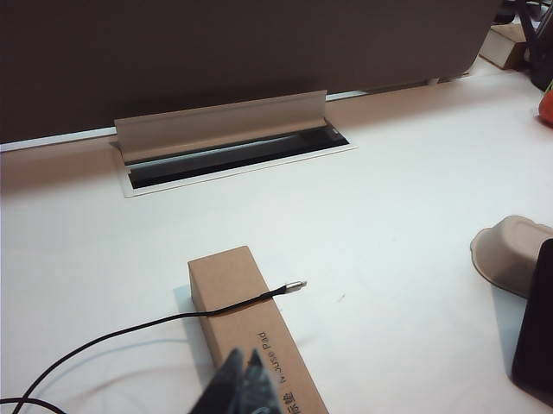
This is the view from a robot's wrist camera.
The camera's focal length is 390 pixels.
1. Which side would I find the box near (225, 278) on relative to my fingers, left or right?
left
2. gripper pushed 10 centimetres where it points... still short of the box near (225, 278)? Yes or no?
yes
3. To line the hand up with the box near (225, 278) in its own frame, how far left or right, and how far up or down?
left by 5.2 centimetres / down by 17.4 centimetres
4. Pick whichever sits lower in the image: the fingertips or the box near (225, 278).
the fingertips
